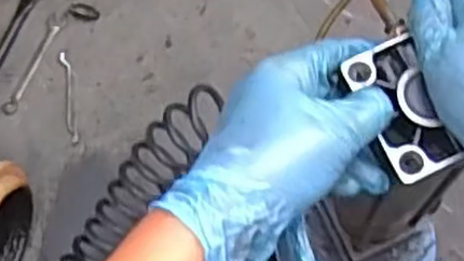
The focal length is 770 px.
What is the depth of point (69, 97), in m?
1.46
